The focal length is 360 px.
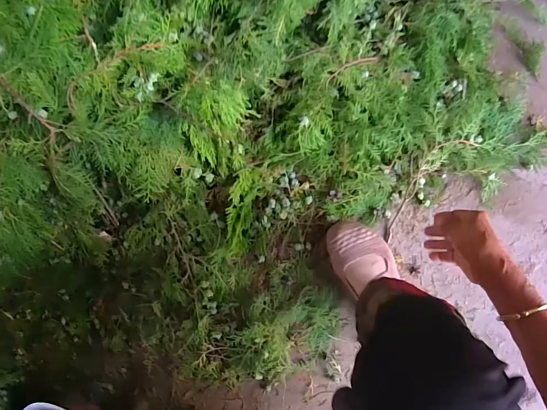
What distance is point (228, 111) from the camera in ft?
1.795

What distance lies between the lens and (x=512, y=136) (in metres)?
0.570

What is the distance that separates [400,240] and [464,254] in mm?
232

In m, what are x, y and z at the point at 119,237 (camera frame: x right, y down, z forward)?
(-0.308, 0.059, 0.657)

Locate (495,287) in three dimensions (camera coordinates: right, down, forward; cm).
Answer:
(24.2, 9.1, 33.1)

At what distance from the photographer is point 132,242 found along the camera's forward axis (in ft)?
2.139

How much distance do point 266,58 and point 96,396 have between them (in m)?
0.800

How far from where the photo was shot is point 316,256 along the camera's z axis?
61.7 cm

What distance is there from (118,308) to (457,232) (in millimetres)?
638

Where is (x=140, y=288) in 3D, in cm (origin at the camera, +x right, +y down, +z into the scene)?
(-26.6, 15.8, 65.4)

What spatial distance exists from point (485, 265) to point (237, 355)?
0.457m

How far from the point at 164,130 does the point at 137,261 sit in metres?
0.276

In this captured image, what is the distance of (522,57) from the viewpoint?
1.917 ft

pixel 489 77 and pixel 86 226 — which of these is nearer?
pixel 489 77

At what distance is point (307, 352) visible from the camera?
0.606 meters

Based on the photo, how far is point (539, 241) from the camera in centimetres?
54.0

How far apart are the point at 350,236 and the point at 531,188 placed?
376 mm

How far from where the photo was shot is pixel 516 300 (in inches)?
12.01

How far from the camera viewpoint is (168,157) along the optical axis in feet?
1.801
